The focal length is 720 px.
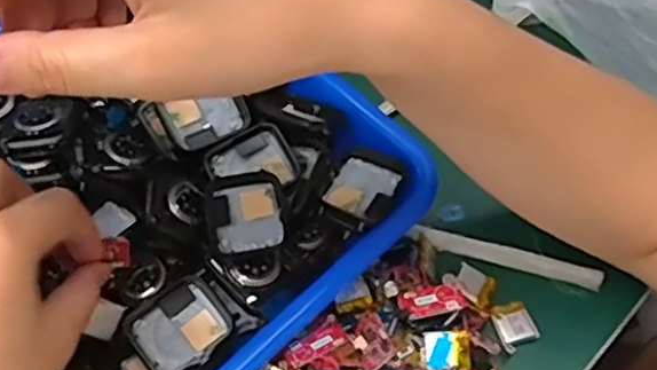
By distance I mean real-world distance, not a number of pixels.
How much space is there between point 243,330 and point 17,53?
0.174 meters

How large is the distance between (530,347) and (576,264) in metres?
0.050

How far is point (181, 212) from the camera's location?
1.137 ft

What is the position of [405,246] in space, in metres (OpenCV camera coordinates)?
(0.040, 0.032, 0.376)

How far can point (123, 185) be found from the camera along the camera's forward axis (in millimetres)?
356

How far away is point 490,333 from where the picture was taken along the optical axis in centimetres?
35.9

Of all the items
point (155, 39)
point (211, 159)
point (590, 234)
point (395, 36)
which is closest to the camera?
point (155, 39)

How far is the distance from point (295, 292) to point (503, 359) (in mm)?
110

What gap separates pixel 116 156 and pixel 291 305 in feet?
0.374

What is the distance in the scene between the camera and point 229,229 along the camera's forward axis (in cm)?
34.2

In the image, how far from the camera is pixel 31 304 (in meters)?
0.251

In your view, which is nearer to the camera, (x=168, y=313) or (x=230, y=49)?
(x=230, y=49)

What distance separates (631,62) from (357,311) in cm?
20.4

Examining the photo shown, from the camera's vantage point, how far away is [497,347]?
34.5cm

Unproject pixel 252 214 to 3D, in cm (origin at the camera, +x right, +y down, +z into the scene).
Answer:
(-3.6, 1.4, 34.7)

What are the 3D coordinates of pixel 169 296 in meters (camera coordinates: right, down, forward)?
(-0.073, 0.051, 0.336)

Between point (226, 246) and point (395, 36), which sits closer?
point (395, 36)

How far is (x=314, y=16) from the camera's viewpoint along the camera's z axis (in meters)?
0.207

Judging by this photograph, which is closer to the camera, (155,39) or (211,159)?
(155,39)

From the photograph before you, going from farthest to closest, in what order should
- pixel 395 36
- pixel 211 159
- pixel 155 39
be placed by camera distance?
pixel 211 159, pixel 395 36, pixel 155 39

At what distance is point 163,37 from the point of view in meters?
0.200

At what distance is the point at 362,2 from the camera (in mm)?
213
